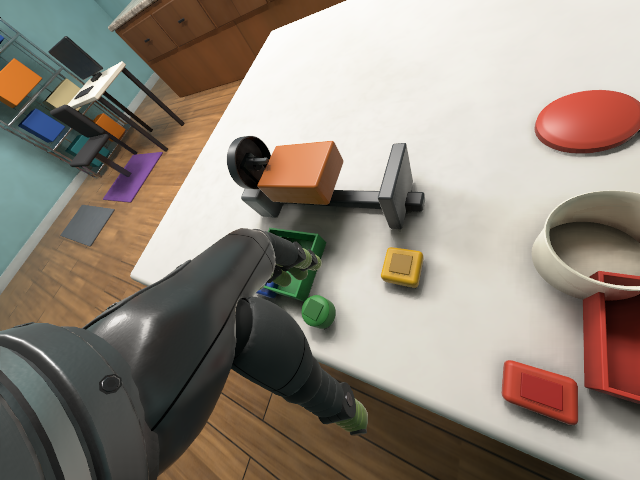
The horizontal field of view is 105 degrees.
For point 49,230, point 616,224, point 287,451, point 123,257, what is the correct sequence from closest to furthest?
1. point 616,224
2. point 287,451
3. point 123,257
4. point 49,230

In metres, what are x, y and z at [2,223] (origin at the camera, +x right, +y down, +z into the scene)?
(-4.110, -0.214, 3.155)

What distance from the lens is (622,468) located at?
0.206 metres

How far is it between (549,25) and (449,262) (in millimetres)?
471

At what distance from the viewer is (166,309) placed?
7.1 centimetres

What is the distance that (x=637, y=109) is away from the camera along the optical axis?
0.301 meters

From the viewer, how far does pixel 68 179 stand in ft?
11.880

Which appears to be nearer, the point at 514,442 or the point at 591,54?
the point at 514,442

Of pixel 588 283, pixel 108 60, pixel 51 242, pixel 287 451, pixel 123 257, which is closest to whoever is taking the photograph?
pixel 588 283

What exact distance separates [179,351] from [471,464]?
1.122 metres

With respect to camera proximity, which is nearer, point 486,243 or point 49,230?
point 486,243

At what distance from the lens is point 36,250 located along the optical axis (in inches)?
130.02

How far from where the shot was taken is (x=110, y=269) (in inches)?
88.91

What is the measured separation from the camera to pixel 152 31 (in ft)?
8.465

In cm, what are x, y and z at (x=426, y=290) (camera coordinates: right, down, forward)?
(14.3, 6.8, 32.8)

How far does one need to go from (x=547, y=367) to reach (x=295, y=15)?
2.716 m

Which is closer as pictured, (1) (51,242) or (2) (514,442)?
(2) (514,442)

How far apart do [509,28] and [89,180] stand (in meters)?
4.942

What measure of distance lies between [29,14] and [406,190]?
552.4 cm

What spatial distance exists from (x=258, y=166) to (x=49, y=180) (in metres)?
4.850

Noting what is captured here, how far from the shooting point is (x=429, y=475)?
810mm

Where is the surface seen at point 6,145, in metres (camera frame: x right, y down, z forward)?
(-3.995, -1.204, 3.106)

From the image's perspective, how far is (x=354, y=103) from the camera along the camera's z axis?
0.557 meters
